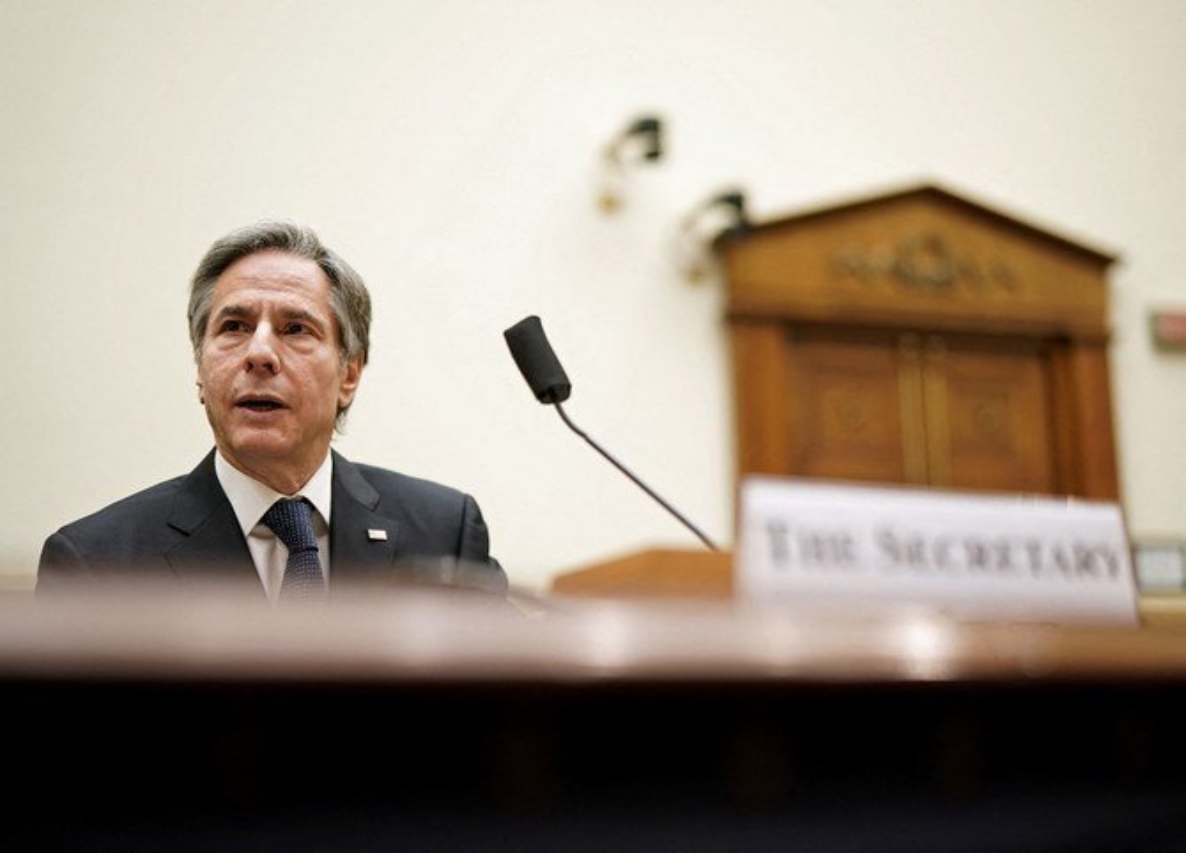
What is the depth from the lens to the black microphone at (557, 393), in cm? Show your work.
Edge pixels: (526, 316), (712, 551)
True span across the line of sight ≈ 33.8 cm
Span in pixels = √((712 - 526)² + (551 - 316)²) = 300 px
Focal length ≈ 1230 px
Depth = focal length · true span / span in pixels = 1230 · 33.8 / 300 = 138.6 cm
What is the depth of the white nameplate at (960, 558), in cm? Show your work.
Edge pixels: (738, 536), (1132, 564)
True span across the line of sight ≈ 29.3 cm
Span in pixels = √((1132 - 738)² + (564 - 536)²) = 395 px
Depth = focal length · true span / span in pixels = 1230 · 29.3 / 395 = 91.2 cm
